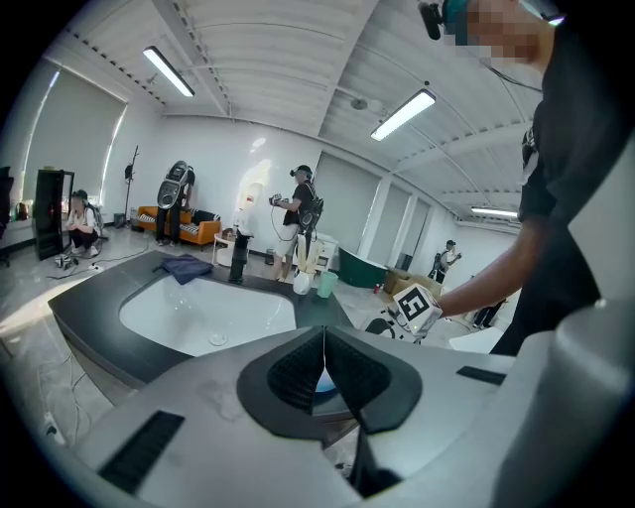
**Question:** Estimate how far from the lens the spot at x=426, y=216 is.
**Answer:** In camera coordinates, the spot at x=426, y=216 has a depth of 371.9 centimeters.

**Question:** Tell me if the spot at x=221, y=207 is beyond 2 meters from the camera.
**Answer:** yes

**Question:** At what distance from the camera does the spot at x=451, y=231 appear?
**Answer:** From the viewpoint of this photo, the spot at x=451, y=231 is 382.1 centimeters away.

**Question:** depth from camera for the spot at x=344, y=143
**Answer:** The depth of the spot at x=344, y=143 is 274.6 centimeters.

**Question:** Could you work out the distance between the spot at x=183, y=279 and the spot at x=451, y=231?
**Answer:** A string stretched from the spot at x=183, y=279 to the spot at x=451, y=231 would measure 582.8 centimeters.

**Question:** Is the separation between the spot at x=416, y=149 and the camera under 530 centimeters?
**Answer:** yes

